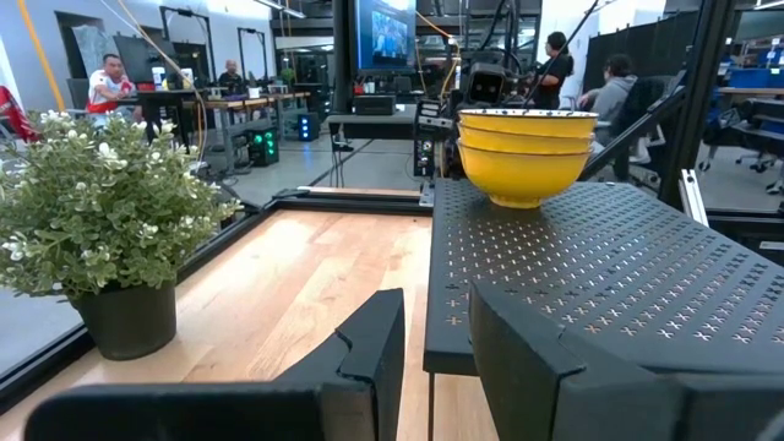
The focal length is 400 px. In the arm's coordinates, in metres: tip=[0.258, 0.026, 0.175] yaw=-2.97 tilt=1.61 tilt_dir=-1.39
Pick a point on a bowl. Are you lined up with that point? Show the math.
Bowl: pixel (521, 178)
Where the gripper would land if it went straight down: below the picture
Gap right in the picture ≈ 0.092 m
Gap up in the picture ≈ 0.226 m
Picture right, in the arm's axes = (cos(yaw), sin(yaw)) = (cos(-2.97), sin(-2.97)) = (-0.985, -0.171)
Picture up, in the arm's axes = (-sin(yaw), cos(yaw)) = (0.171, -0.985)
Move = gap right × picture right + gap up × picture up = 0.092 × (-0.985, -0.171) + 0.226 × (0.171, -0.985) = (-0.052, -0.238) m
New position = tip + move = (0.258, 0.026) + (-0.052, -0.238) = (0.206, -0.212) m
Distance to move = √((-0.052)² + (-0.238)²) = 0.244 m
Lined up (within 0.02 m)? 0.244 ≥ 0.02, so no
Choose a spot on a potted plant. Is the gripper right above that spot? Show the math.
Potted plant: pixel (110, 213)
Where the gripper would land if it went straight down: below the picture
Gap right in the picture ≈ -0.221 m
Gap up in the picture ≈ 0.177 m
Picture right, in the arm's axes = (cos(yaw), sin(yaw)) = (cos(-2.97), sin(-2.97)) = (-0.985, -0.171)
Picture up, in the arm's axes = (-sin(yaw), cos(yaw)) = (0.171, -0.985)
Move = gap right × picture right + gap up × picture up = -0.221 × (-0.985, -0.171) + 0.177 × (0.171, -0.985) = (0.248, -0.137) m
New position = tip + move = (0.258, 0.026) + (0.248, -0.137) = (0.506, -0.111) m
Distance to move = √(0.248² + (-0.137)²) = 0.283 m
Lined up (within 0.02 m)? 0.283 ≥ 0.02, so no
